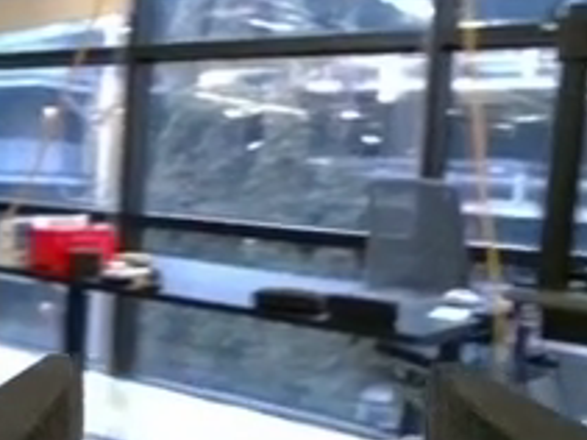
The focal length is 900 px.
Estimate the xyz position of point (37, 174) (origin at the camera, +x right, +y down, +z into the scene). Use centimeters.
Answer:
(-140.6, -25.2, 479.3)

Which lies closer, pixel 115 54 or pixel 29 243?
pixel 29 243

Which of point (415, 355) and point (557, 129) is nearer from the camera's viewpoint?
point (557, 129)

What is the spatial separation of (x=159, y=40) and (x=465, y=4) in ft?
4.971

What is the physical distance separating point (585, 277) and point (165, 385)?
3298mm

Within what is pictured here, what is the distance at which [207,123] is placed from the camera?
4230mm

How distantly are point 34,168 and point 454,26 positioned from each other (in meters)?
2.410

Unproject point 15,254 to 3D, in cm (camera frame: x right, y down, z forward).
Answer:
(-90.2, 11.2, 281.8)

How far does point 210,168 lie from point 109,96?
0.723 meters

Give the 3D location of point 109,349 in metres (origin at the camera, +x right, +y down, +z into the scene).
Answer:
(-0.955, 0.667, 4.552)

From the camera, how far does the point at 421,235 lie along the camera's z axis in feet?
10.844

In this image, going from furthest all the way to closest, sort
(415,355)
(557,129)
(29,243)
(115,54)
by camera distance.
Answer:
(115,54), (29,243), (415,355), (557,129)

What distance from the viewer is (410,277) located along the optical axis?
3.281 meters

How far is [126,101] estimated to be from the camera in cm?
446.3

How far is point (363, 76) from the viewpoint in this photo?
12.587 ft

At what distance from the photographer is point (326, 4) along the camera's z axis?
3.886 m

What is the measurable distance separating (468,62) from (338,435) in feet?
5.347

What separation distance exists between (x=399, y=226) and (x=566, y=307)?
6.943ft

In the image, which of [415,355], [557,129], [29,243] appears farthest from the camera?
[29,243]

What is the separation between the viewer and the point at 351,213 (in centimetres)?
387.7

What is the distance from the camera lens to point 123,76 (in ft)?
14.632

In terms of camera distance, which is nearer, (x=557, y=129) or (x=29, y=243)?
(x=557, y=129)

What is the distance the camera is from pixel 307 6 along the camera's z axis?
3.933 metres
